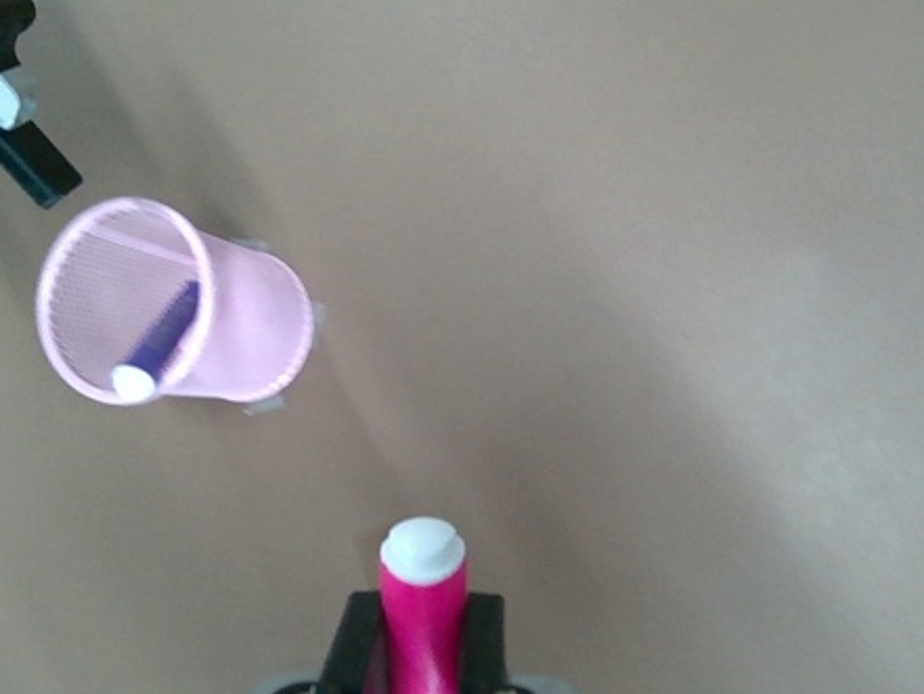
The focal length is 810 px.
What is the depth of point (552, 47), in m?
0.411
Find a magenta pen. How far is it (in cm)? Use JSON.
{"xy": [426, 609], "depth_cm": 14.0}
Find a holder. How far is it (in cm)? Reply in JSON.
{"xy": [239, 338], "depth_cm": 38.0}
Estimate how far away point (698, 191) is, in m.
0.385
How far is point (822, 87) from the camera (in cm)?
37.4
